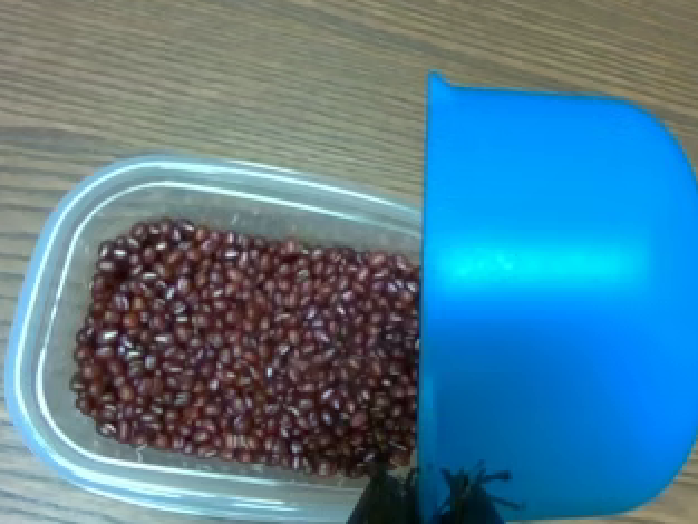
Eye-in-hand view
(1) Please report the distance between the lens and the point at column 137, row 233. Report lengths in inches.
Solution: That's 11.3 inches.
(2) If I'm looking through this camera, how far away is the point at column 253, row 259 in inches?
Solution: The camera is 11.8 inches from the point at column 253, row 259.
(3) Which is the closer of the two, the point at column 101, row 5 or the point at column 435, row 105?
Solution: It's the point at column 435, row 105.
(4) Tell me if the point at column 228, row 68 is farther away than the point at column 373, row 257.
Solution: yep
